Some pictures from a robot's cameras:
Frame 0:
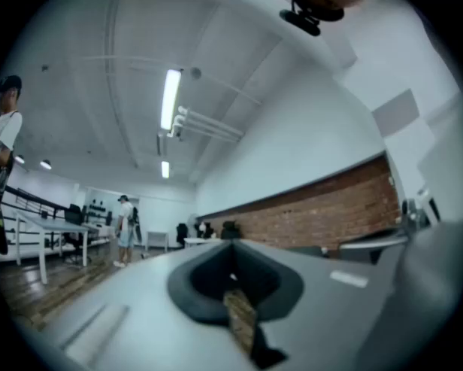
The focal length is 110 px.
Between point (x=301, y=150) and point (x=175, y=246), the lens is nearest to point (x=301, y=150).
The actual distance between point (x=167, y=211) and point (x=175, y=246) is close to 1.40m.
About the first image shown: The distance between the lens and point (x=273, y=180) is 1.36m.
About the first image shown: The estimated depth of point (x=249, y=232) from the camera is 1.77m.
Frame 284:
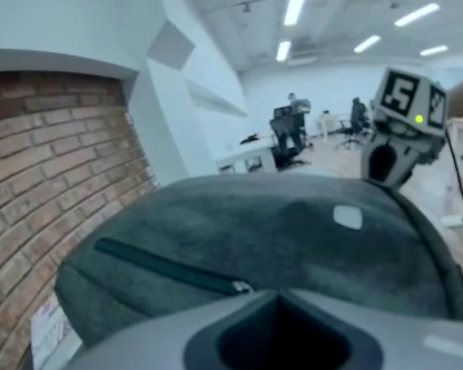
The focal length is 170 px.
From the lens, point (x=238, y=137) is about 3.18m away.
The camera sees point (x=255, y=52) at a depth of 3.92m.
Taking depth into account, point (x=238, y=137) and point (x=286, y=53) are 3.09m apart.
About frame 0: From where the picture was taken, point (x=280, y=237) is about 1.26m away.
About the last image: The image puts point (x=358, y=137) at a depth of 3.18m.
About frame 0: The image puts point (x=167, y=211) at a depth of 4.04m.
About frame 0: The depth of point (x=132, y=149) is 2.85m.
